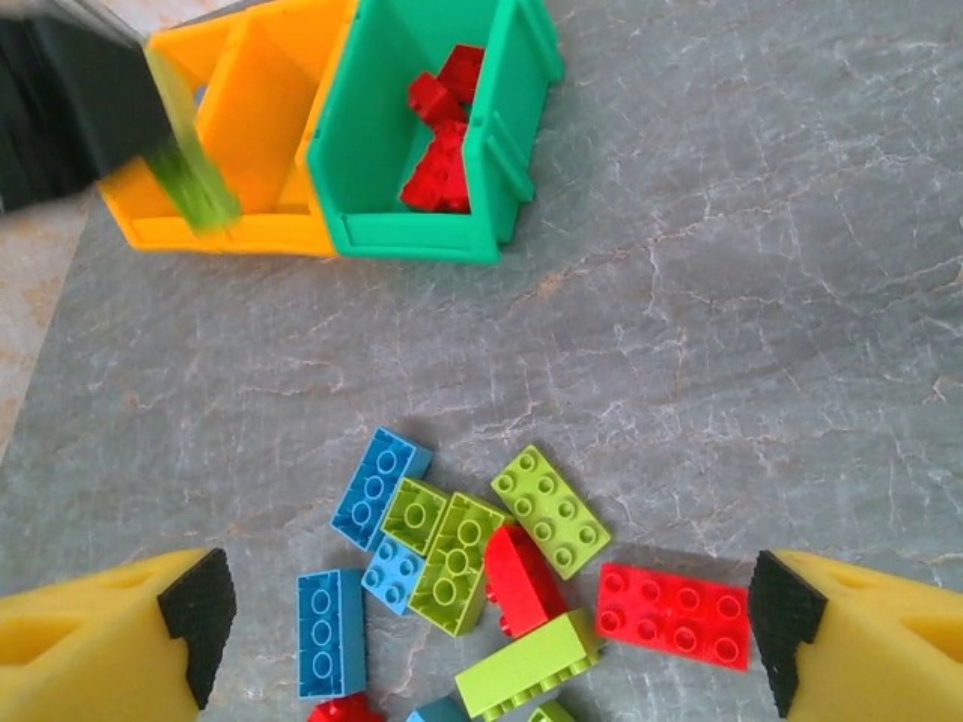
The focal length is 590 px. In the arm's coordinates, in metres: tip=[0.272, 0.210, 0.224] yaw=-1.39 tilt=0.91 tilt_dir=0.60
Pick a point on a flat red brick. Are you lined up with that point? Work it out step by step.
Flat red brick: pixel (673, 614)
Where the gripper would land, going straight down: (702, 572)
Error right in the image ≈ -0.012 m
Error up in the image ≈ -0.017 m
Image right, in the arm's axes = (cos(yaw), sin(yaw)) = (cos(-1.39), sin(-1.39)) = (0.180, -0.984)
Image up, in the arm's axes = (-sin(yaw), cos(yaw)) = (0.984, 0.180)
Move = error right · image right + error up · image up = -0.012 · (0.180, -0.984) + (-0.017) · (0.984, 0.180) = (-0.019, 0.009) m
Target = tip + move = (0.272, 0.210) + (-0.019, 0.009) = (0.253, 0.219) m
Length of the move = √((-0.019)² + 0.009²) = 0.021 m
Lined up (within 0.02 m)? 0.021 ≥ 0.02, so no
